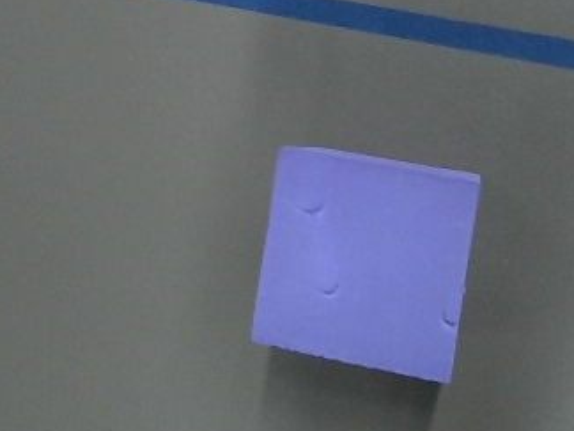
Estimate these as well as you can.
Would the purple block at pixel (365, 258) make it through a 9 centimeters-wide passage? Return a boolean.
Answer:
True
